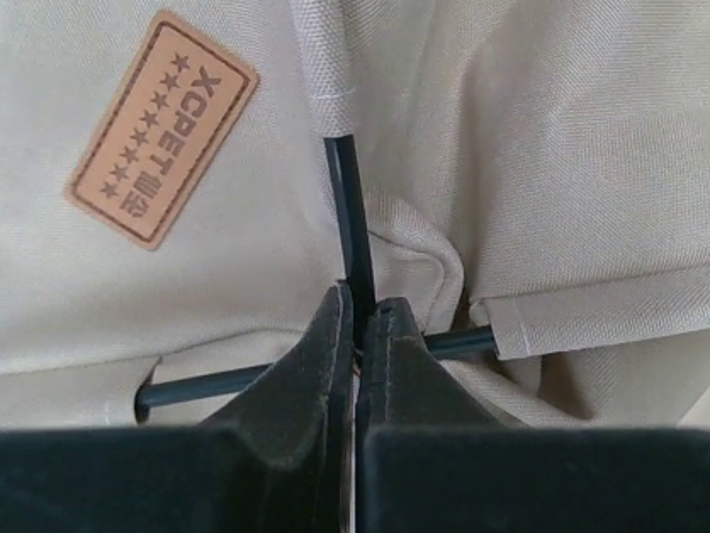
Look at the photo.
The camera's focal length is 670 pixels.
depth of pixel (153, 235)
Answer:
18.0 centimetres
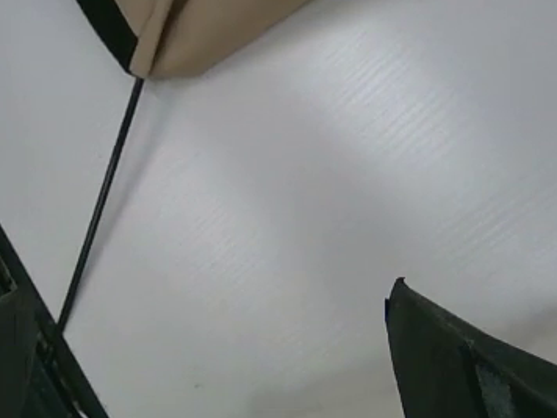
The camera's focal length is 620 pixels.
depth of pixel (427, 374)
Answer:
12.0 centimetres
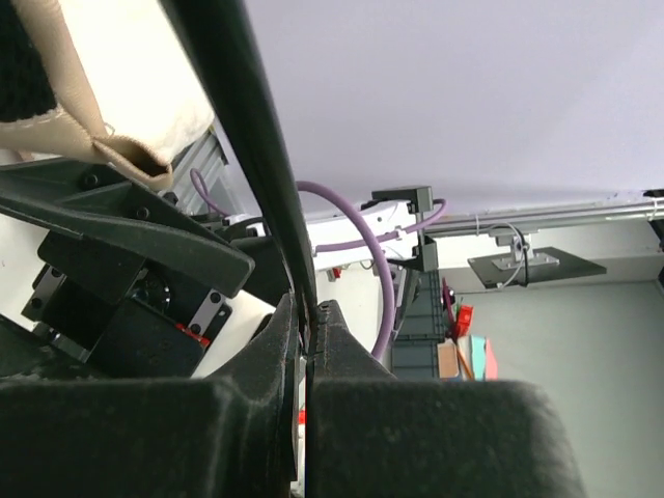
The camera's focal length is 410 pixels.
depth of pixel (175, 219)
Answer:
20.4 centimetres
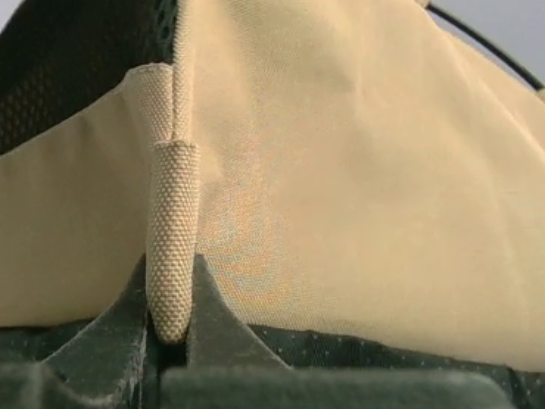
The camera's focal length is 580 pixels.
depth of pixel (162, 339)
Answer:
9.4 centimetres
